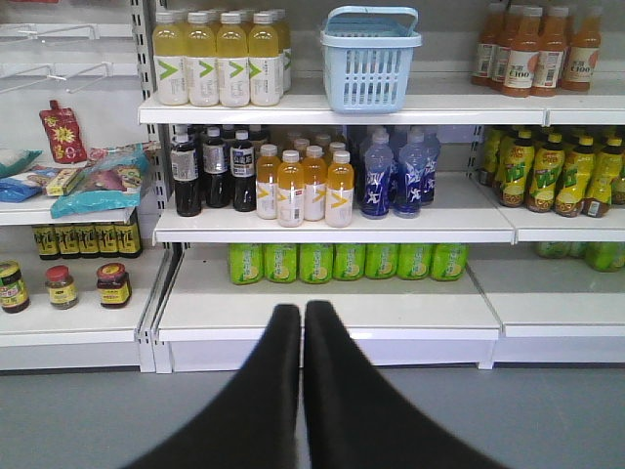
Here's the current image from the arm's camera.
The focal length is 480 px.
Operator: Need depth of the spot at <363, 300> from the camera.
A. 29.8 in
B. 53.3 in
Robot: B
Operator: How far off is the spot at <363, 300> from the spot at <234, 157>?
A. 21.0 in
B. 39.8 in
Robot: A
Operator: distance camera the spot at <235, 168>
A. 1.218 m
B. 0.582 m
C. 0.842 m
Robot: A
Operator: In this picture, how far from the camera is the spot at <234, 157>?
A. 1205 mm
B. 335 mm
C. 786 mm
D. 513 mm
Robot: A
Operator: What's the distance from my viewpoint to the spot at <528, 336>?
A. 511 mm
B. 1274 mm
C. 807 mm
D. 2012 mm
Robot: B
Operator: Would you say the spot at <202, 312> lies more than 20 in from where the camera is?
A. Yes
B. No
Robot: A
